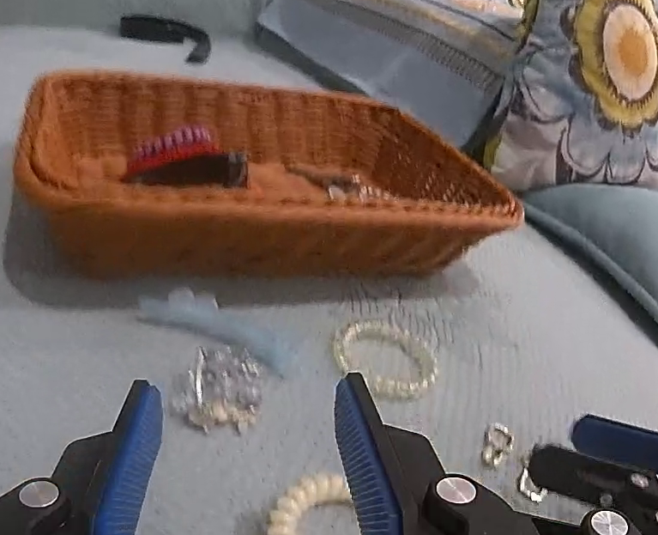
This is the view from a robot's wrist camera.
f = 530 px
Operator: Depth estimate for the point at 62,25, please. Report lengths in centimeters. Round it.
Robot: 91 cm
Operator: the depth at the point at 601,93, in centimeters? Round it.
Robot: 49 cm
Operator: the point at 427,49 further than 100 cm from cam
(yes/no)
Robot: no
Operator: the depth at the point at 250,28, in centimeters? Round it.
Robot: 110 cm
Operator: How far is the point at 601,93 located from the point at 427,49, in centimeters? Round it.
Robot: 28 cm
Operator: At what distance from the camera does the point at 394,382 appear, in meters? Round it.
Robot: 0.24 m
